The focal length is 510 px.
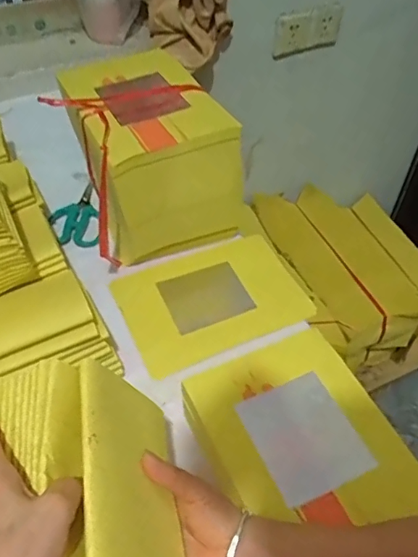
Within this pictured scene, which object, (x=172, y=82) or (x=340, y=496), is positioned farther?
(x=172, y=82)

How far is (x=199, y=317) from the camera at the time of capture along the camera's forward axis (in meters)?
0.724

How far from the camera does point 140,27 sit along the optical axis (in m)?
1.034

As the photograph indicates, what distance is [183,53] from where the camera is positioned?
3.374ft

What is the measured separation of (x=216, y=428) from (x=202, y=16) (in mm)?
837

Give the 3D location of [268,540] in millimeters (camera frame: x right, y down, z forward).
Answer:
(43, 187, 359)

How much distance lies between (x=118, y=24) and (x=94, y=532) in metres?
0.953

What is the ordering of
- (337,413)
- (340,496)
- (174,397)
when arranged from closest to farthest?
(340,496)
(337,413)
(174,397)

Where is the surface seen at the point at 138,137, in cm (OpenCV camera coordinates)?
(-8.1, -16.2, 58.3)

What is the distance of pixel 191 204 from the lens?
25.56 inches

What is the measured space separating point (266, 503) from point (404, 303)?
3.942 ft

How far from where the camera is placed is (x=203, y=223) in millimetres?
681

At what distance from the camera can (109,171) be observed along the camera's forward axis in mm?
571

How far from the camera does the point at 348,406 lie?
48.8 cm

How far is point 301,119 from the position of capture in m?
1.567

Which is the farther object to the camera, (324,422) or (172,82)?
(172,82)

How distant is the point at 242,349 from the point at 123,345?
0.144 metres

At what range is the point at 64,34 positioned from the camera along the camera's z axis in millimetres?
1008

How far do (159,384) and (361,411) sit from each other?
0.227m

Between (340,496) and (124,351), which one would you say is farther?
(124,351)

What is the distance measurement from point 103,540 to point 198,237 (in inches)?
18.05

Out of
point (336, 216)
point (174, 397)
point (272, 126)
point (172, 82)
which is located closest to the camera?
point (174, 397)

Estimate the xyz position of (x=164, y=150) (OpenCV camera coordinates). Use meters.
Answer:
(-0.049, -0.141, 0.561)
